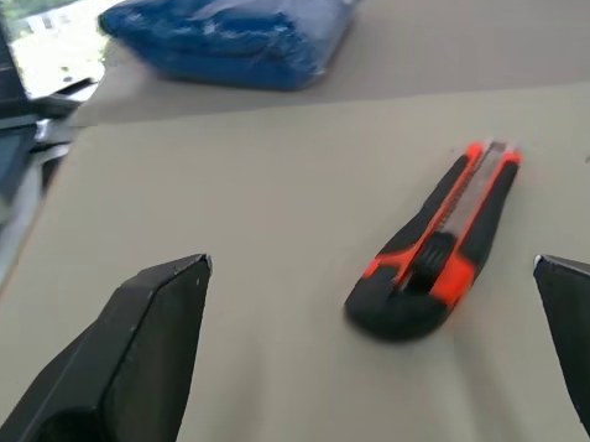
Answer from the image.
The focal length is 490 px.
Seen from the camera, point (x=119, y=294) lies at a depth of 3.1 inches.
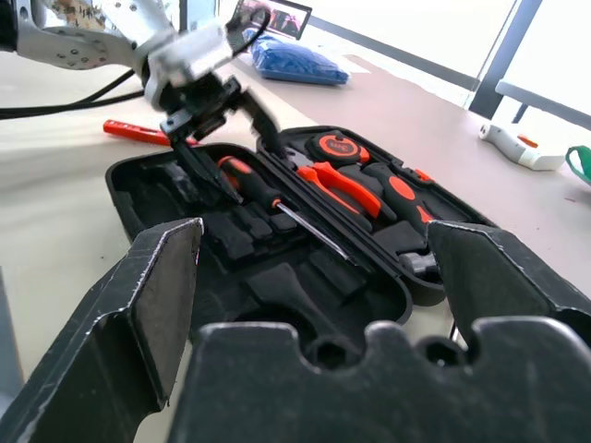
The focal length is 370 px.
Seen from the camera, the black-and-orange screwdriver at (x=254, y=192) lies at a depth of 12.8 inches.
